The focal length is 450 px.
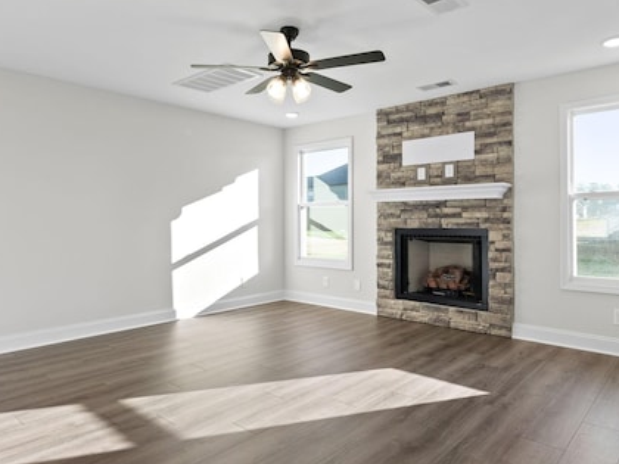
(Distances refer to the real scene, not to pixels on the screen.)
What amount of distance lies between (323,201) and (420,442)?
4.30 metres

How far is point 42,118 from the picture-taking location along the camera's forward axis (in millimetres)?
4271

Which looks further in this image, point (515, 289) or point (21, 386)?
point (515, 289)

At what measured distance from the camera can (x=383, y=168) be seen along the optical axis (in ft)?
18.7

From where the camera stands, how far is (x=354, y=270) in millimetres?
6059

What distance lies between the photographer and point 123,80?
4385 mm

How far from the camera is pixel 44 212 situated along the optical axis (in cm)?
433

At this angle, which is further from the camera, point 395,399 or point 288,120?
point 288,120

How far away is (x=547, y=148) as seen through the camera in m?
4.48

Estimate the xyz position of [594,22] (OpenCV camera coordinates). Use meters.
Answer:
(2.03, -1.50, 3.20)

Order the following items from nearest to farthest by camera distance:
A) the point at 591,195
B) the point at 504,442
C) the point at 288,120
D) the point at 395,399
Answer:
the point at 504,442
the point at 395,399
the point at 591,195
the point at 288,120

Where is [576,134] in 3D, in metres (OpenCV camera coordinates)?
(2.58, -0.95, 4.36)

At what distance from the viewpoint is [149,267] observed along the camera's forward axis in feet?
17.0

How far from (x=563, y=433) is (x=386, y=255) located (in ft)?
10.6

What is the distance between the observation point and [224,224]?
5994 mm

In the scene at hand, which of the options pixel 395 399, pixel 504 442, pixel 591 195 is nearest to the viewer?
pixel 504 442

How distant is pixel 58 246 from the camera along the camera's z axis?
14.5 feet

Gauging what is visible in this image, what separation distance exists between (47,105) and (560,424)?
4974 mm

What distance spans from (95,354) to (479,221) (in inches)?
160

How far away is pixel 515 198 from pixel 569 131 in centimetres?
80

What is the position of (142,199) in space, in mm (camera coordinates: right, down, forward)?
(-1936, -378, 5093)

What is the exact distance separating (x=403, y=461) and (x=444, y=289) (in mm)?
3325

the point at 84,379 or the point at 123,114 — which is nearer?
the point at 84,379
